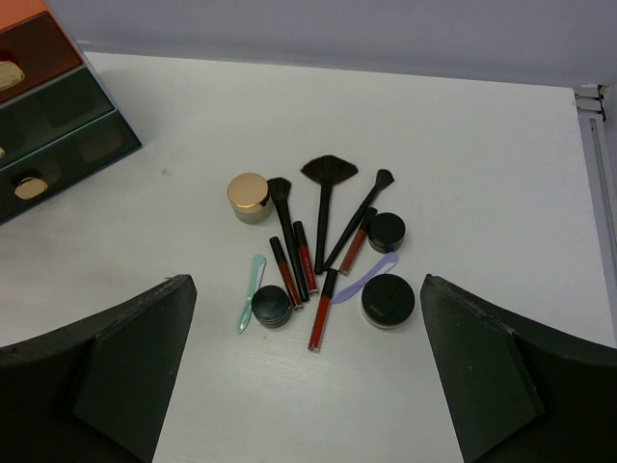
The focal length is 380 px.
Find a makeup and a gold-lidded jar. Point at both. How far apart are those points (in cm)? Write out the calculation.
Makeup: pixel (331, 275), depth ≈ 48.2 cm
Gold-lidded jar: pixel (247, 190), depth ≈ 50.7 cm
Difference across the image ≈ 15.5 cm
Depth difference = 50.7 - 48.2 = 2.5 cm
Straight-line distance = sqrt(difference across the image^2 + depth difference^2) = sqrt(15.5^2 + 2.5^2) = 15.7 cm
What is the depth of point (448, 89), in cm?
62.4
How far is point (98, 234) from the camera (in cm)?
54.5
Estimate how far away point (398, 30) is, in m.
0.617
